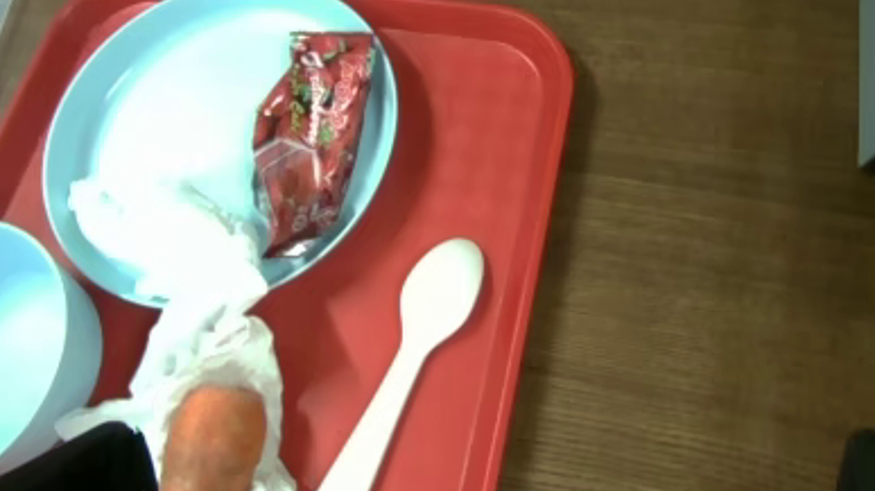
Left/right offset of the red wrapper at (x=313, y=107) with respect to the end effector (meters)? 0.089 left
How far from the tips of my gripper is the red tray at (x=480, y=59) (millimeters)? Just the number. 308
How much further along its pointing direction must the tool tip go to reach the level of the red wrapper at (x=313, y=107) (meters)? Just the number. 0.276
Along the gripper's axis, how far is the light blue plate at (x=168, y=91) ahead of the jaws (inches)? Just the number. 12.3
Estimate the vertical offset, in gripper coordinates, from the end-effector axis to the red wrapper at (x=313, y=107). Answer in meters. 0.041 down
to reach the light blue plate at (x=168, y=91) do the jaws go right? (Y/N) N
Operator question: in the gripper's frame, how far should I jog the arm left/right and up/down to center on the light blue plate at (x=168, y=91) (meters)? 0.177 left, 0.044 down
